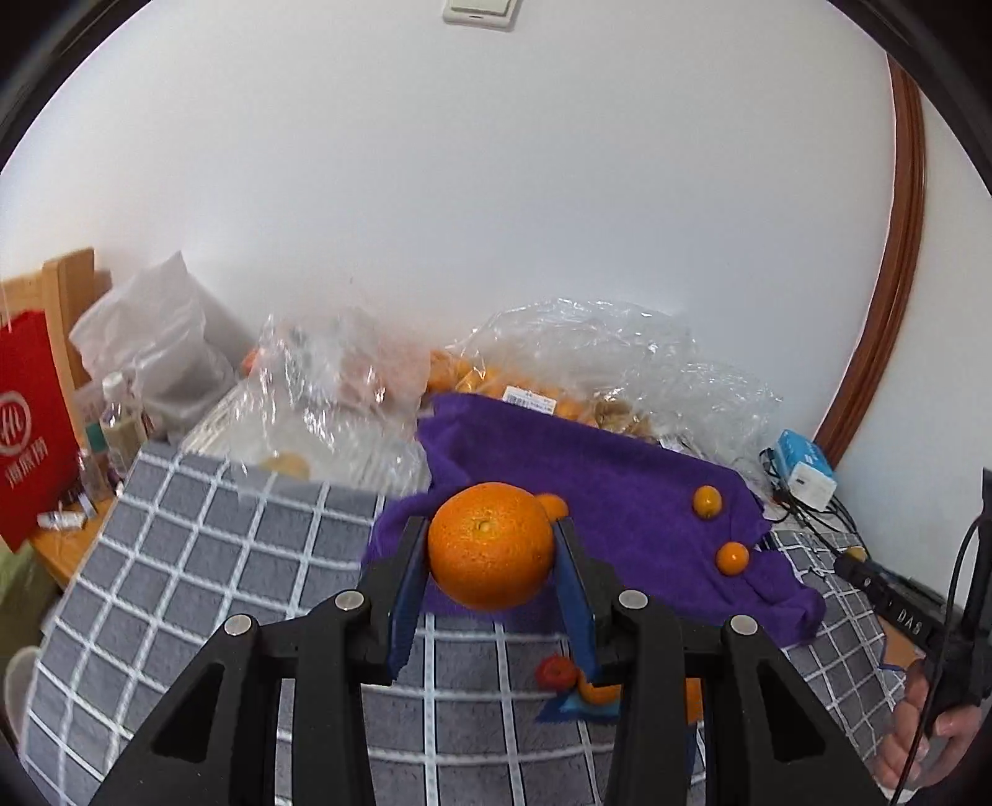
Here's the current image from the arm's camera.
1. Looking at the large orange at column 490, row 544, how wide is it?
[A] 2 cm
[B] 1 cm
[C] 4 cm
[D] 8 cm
C
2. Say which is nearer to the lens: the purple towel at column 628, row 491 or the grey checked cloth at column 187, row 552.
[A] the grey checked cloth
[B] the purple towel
A
